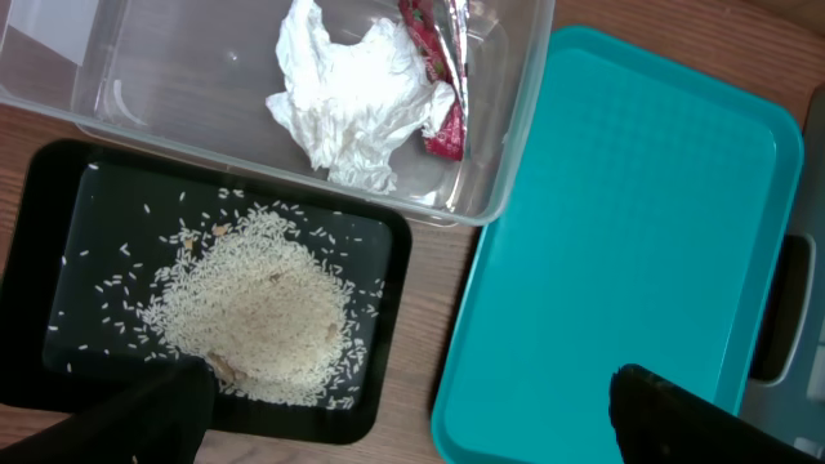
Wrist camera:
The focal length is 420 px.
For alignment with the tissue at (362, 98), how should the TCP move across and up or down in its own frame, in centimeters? 4.0 centimetres to the left and 2.3 centimetres up
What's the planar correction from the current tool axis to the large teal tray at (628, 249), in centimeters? 20.8 centimetres to the right and 11.9 centimetres down
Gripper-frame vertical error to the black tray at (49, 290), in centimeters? 10.5 centimetres down
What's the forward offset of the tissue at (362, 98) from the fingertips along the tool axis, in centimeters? 27.0 centimetres
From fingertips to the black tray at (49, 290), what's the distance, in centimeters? 35.3 centimetres
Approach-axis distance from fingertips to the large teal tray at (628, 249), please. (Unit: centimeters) 28.5 centimetres
